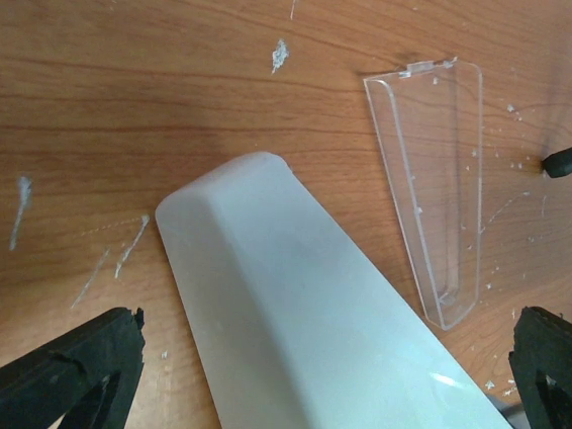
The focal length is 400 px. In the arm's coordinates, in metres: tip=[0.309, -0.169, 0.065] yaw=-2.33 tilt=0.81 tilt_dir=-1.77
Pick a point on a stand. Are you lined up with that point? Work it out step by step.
Stand: at (566, 160)
Where the gripper would land if lowered vertically: (215, 283)
Offset right in the picture ≈ 0.275 m
Offset up in the picture ≈ 0.047 m
Picture right, in the arm's axes = (cos(yaw), sin(yaw)) = (cos(-2.33), sin(-2.33)) = (-0.688, -0.725)
Picture up, in the arm's axes = (-sin(yaw), cos(yaw)) = (0.725, -0.688)
Move = offset right × picture right + offset up × picture up = 0.275 × (-0.688, -0.725) + 0.047 × (0.725, -0.688) = (-0.155, -0.232) m
Goal = tip + move = (0.309, -0.169) + (-0.155, -0.232) = (0.154, -0.401) m
Distance to move = √((-0.155)² + (-0.232)²) = 0.279 m
Lined up (within 0.02 m)? 0.279 ≥ 0.02, so no
